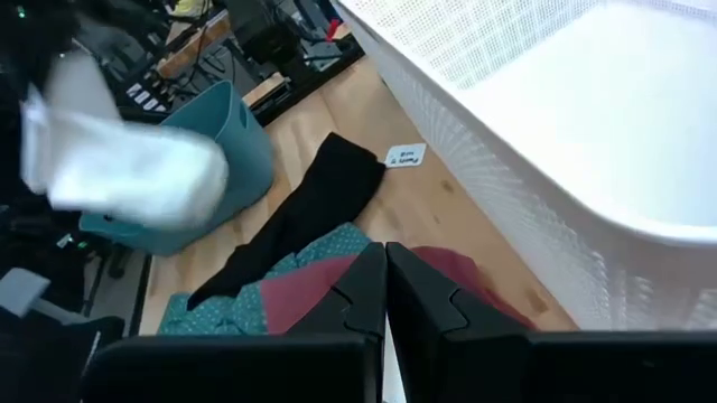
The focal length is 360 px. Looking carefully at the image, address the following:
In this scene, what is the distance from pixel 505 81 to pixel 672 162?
0.194 m

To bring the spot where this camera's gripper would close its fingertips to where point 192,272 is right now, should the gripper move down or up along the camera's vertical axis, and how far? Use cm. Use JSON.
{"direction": "down", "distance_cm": 8.3}

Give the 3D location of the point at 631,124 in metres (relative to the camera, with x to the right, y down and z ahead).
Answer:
(0.236, -0.066, 0.310)

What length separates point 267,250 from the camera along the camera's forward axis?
1.281 feet

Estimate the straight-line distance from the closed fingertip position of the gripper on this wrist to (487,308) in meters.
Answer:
0.045

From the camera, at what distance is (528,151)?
0.087 m

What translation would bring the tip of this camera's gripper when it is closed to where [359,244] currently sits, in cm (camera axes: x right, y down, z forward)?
(-0.8, 2.5, 25.9)

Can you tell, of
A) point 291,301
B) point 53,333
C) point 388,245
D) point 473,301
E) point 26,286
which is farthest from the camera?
point 53,333

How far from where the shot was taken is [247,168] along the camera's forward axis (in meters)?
0.500

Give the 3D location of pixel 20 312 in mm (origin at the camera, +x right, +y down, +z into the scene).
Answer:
(-766, 255, 822)

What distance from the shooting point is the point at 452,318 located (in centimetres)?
6.3

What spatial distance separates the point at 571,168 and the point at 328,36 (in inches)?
20.74

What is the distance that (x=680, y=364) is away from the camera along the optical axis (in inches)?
1.36

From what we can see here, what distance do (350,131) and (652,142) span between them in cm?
34.9

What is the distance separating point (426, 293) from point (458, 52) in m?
0.391

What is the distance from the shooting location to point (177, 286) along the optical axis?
51.7 cm

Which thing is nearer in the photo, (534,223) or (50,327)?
(534,223)

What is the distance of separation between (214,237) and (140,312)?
0.487ft

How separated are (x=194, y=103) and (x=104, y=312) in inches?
85.88

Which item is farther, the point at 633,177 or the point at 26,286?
the point at 26,286

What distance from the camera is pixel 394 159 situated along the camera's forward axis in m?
0.445

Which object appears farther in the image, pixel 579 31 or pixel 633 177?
pixel 579 31

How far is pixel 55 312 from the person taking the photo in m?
1.131

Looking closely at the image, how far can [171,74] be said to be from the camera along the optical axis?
5.044 feet

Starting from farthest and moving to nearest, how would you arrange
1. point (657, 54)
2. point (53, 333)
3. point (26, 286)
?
point (53, 333), point (26, 286), point (657, 54)

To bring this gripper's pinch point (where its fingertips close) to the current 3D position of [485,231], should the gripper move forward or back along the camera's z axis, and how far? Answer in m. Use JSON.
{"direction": "forward", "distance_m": 0.218}

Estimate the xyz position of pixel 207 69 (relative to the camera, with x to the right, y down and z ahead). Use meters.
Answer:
(-0.668, -0.588, 1.625)
